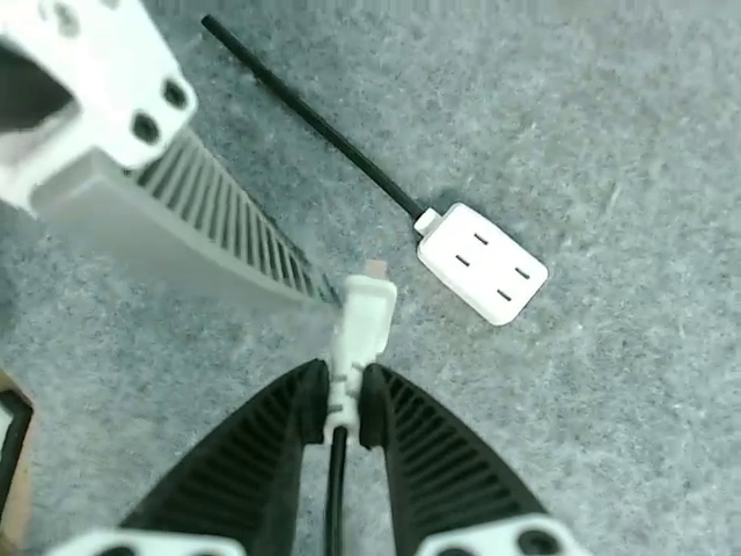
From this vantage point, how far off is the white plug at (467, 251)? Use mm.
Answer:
About 216 mm.
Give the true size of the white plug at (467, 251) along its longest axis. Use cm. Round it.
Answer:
About 6 cm.
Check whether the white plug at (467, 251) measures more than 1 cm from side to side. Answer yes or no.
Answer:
Yes.
